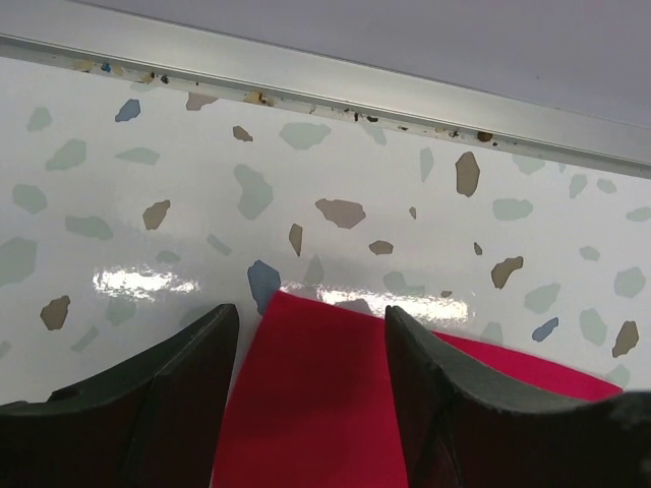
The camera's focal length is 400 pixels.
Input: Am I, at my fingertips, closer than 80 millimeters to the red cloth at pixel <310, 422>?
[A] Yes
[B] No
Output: A
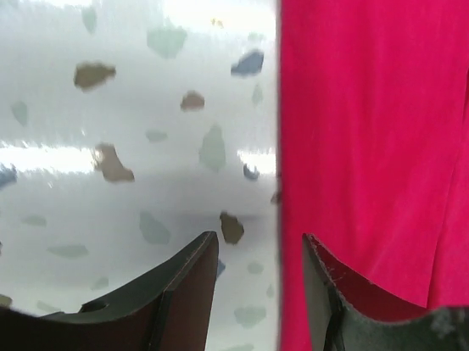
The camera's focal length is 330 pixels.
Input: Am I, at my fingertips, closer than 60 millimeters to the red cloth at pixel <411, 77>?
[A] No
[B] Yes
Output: A
